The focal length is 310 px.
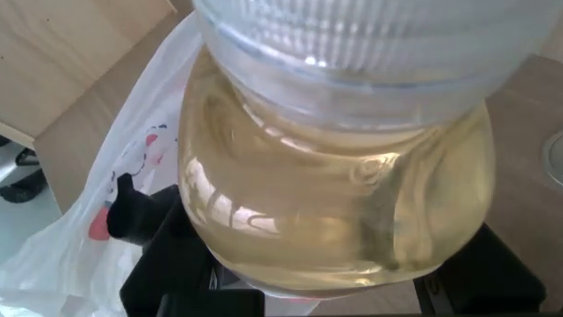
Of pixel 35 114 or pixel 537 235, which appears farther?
pixel 35 114

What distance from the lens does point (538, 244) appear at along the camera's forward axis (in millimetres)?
215

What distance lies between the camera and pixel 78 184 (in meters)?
0.403

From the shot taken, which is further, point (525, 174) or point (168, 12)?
point (168, 12)

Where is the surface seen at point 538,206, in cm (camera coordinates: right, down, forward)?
(19.1, 3.6, 22.6)

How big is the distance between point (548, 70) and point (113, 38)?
1.879 ft

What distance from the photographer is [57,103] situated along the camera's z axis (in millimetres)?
494

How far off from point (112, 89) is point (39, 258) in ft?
1.153

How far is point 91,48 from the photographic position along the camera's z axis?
0.483 m

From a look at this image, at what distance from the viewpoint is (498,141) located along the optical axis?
258mm

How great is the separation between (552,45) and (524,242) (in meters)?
0.173

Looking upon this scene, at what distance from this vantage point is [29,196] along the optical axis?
1514 mm

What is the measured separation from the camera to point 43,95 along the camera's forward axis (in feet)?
1.563

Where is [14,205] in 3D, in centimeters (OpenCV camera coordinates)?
(-137.5, 24.3, 155.0)

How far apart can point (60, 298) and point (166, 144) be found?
0.132 meters

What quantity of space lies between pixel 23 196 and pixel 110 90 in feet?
4.791

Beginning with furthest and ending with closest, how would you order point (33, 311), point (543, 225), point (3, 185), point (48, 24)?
point (3, 185), point (48, 24), point (543, 225), point (33, 311)

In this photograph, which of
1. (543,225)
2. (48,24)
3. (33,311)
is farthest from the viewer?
(48,24)

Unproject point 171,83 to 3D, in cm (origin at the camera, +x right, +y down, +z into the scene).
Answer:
(-9.1, -6.2, 25.1)

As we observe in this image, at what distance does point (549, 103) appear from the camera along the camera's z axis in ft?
0.849

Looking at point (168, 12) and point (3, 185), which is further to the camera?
point (3, 185)

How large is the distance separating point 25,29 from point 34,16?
2.2cm

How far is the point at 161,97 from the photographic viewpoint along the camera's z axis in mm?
248
